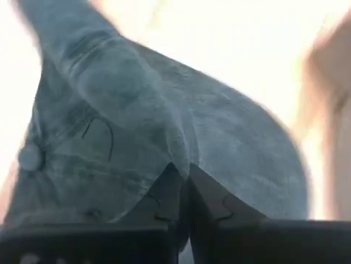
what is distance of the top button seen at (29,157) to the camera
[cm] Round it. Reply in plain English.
Close to 15cm.
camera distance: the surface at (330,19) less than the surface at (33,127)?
no
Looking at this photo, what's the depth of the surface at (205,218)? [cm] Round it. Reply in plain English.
About 7cm.
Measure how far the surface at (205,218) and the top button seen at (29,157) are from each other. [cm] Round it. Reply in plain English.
Just about 13cm.
